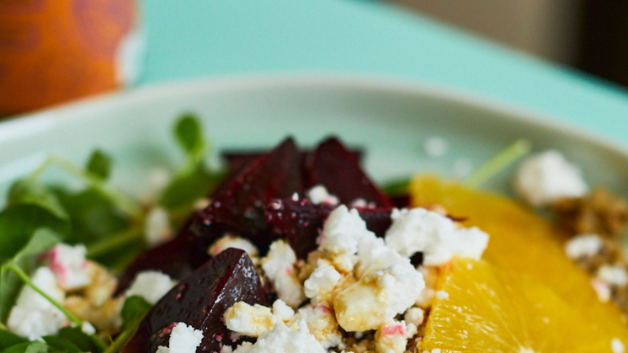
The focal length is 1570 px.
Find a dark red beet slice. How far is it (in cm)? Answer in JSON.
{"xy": [199, 315], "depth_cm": 38.5}
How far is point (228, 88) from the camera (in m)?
0.514
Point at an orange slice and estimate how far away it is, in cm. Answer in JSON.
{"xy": [529, 337], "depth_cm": 40.5}
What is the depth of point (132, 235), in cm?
45.8
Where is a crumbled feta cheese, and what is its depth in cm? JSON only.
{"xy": [433, 236], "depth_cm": 40.0}
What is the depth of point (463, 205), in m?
0.468
